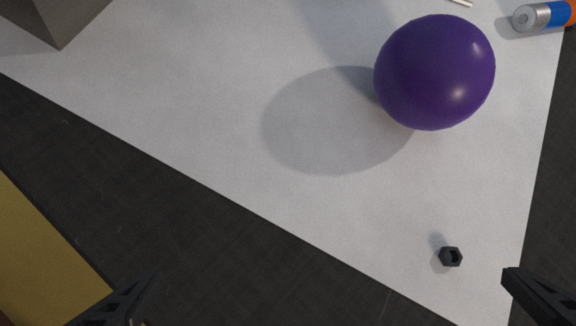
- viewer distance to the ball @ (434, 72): 155 millimeters
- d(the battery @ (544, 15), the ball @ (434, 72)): 149 millimeters
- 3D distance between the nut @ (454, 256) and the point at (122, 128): 173 millimeters
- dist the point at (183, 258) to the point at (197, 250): 6 millimeters
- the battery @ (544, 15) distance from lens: 240 millimeters
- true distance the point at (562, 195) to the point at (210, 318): 216 millimeters
